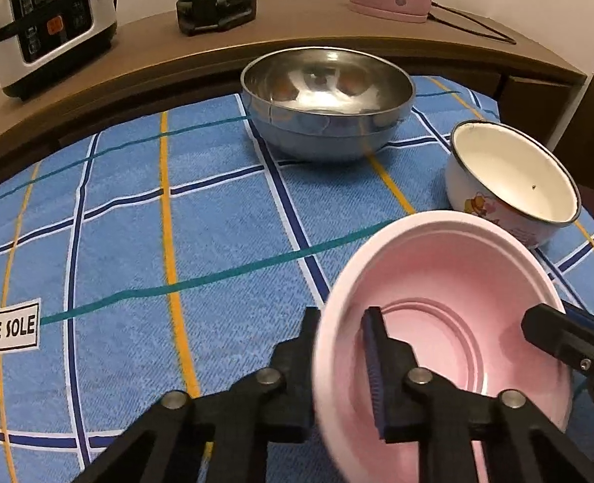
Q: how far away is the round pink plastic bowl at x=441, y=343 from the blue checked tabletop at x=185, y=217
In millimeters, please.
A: roughly 170mm
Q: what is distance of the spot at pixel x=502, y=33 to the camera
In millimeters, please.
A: roughly 477mm
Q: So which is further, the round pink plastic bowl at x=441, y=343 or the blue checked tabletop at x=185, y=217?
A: the blue checked tabletop
